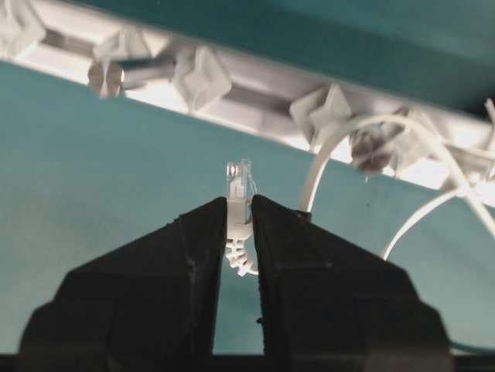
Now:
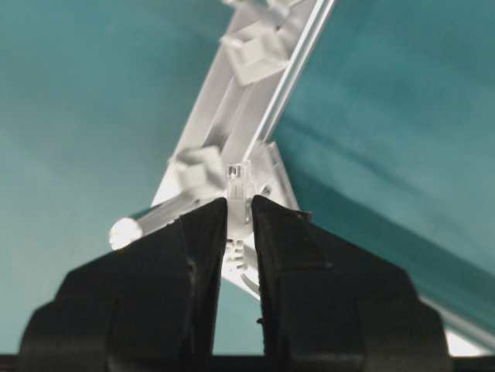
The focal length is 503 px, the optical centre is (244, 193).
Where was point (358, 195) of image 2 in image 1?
out of view
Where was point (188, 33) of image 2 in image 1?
out of view
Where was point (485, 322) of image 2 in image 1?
[153, 18]
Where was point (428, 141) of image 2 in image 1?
out of view
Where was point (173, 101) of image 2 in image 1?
out of view
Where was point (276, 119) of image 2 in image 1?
out of view
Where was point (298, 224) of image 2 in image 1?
on the gripper
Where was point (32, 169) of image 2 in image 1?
out of view
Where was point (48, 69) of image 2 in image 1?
out of view
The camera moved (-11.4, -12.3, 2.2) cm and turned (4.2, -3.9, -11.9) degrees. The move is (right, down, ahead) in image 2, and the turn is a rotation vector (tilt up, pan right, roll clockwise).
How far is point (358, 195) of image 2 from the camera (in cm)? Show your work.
Match in image 1: out of view, so can't triangulate
Estimated depth ~ 22.3 cm
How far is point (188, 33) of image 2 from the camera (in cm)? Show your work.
Match in image 1: out of view, so can't triangulate
Estimated depth ~ 23.6 cm
